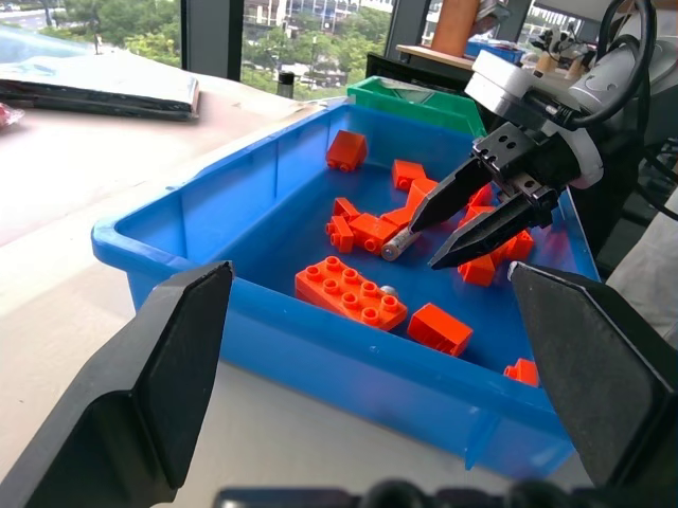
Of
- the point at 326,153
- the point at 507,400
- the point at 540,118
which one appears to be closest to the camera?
the point at 507,400

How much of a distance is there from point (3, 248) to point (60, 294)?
0.066 meters

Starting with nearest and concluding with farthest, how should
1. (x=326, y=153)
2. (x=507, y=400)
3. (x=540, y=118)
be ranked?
(x=507, y=400) → (x=540, y=118) → (x=326, y=153)

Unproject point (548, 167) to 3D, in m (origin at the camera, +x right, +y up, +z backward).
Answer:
(0.125, 0.052, -0.252)

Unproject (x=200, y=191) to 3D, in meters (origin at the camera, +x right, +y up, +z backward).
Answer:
(-0.078, 0.036, -0.235)

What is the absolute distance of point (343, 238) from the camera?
0.971ft

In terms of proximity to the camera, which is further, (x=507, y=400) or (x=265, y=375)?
(x=265, y=375)

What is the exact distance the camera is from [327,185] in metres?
0.406

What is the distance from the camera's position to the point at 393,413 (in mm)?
184

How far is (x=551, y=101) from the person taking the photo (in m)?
0.232

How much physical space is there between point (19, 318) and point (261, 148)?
16.9 cm

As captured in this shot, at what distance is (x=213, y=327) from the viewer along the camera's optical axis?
0.089 m

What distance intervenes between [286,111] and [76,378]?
58.6 cm

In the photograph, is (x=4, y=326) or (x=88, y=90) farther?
(x=88, y=90)

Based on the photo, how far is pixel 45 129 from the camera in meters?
0.423

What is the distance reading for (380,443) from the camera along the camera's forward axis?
187 millimetres

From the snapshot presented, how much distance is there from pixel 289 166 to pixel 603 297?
0.299m

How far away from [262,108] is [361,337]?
0.520 m

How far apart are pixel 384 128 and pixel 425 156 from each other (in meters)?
0.053

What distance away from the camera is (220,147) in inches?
17.32

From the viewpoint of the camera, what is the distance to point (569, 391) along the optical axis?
0.263 ft

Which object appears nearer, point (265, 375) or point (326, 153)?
point (265, 375)

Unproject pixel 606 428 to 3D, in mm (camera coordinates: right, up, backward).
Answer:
(44, -29, -69)
